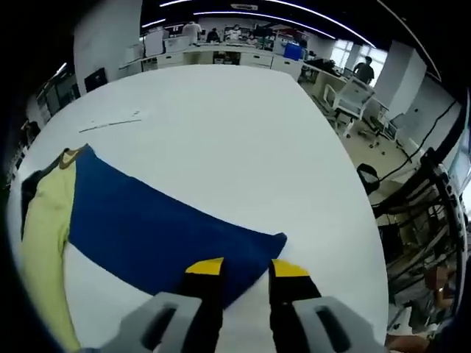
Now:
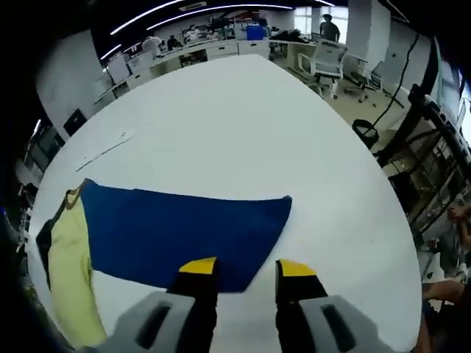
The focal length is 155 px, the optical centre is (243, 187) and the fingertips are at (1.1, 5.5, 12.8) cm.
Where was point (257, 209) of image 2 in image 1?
[250, 236]
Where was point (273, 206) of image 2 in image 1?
[265, 239]
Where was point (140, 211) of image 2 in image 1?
[131, 202]
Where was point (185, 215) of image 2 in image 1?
[176, 221]
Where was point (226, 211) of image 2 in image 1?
[218, 228]
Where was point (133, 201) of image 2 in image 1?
[127, 189]
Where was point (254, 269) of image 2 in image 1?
[238, 293]
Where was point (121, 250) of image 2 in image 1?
[101, 234]
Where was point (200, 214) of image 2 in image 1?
[191, 224]
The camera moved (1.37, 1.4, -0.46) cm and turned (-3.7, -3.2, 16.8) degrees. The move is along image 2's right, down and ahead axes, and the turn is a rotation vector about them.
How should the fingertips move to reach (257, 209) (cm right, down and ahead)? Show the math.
Match in image 1: (250, 236)
Lens distortion: small
Without the rotation = (250, 236) rotated by (3.7, 3.2, -16.8) degrees = (271, 220)
Disparity in x = 271 − 257 = 14 px
Pixels from centre = 271 − 243 = 28 px
Depth = (focal length × move right − pixels from centre × move ahead) / disparity = (155 × 1.37 − 28 × (-0.46)) / 14 = (212.35 − (-12.88)) / 14 = 225.23 / 14 = 16.1 cm
Right of the camera = (x − centre x) × depth / focal length = (257 − 243) × 16.1 / 155 = 1.5 cm
Down from the camera = (y − centre y) × depth / focal length = (209 − 187) × 16.1 / 155 = 2.3 cm
Offset = (right, down, depth) − fingertips = (1.5, 2.3, 16.1) − (1.1, 5.5, 12.8) = (0.4, -3.2, 3.3) cm
Between the fingers? no
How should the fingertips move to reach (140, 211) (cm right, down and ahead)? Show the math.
Match in image 1: (131, 202)
Lens distortion: too large to triangulate
Estimated depth ≈ 17.0 cm
Right of the camera ≈ -13.5 cm
Down from the camera ≈ 3.1 cm
Offset = (right, down, depth) − fingertips = (-13.5, 3.1, 17.0) − (1.1, 5.5, 12.8) = (-14.6, -2.4, 4.2) cm
Between the fingers? no
